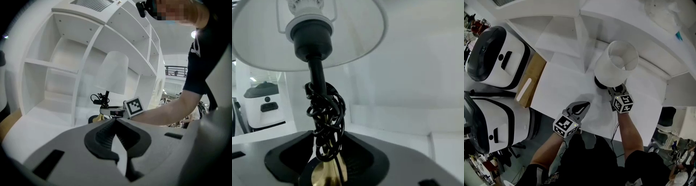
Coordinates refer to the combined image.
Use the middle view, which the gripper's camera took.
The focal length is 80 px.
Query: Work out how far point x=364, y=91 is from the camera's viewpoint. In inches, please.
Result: around 12.1 inches
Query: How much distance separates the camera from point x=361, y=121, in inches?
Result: around 12.1 inches
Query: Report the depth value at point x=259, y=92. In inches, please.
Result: around 18.0 inches
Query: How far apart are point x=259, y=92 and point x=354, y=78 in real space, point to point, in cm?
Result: around 81.9 centimeters
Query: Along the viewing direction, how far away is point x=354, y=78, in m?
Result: around 0.324 meters
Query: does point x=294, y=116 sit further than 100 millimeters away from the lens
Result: yes
